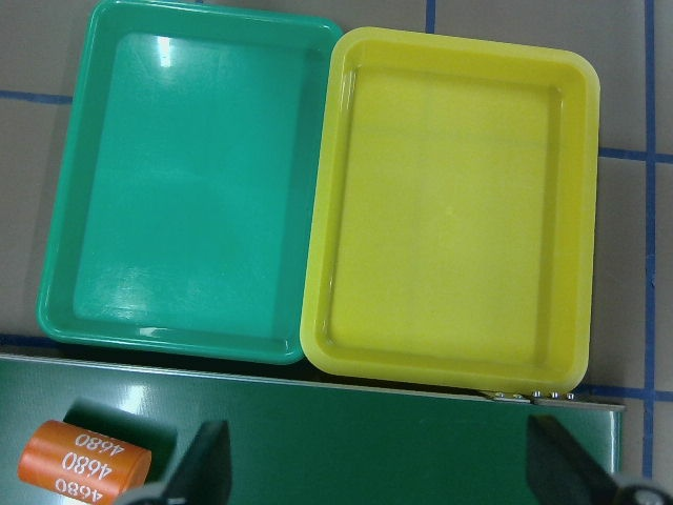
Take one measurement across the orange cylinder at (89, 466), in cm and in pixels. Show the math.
Physical size ~ 8.9 cm
Opposite edges: (26, 446), (141, 484)
Size in pixels = sqrt((141 - 26)**2 + (484 - 446)**2) = 121 px
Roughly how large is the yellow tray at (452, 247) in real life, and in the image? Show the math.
Physical size ~ 32.9 cm
Opposite edges: (439, 384), (476, 40)
Size in pixels = sqrt((476 - 439)**2 + (384 - 40)**2) = 346 px
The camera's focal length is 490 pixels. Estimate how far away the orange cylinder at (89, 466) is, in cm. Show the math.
Depth = focal length * physical size / size in pixels = 490 * 8.9 / 121 = 36.0 cm
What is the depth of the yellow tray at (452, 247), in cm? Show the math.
Depth = focal length * physical size / size in pixels = 490 * 32.9 / 346 = 46.6 cm
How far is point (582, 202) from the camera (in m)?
0.456
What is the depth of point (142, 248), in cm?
46.8
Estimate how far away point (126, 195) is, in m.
0.473
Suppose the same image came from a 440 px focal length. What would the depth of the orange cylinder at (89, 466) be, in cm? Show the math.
Depth = focal length * physical size / size in pixels = 440 * 8.9 / 121 = 32.4 cm
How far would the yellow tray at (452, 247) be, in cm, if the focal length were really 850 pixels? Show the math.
Depth = focal length * physical size / size in pixels = 850 * 32.9 / 346 = 80.8 cm
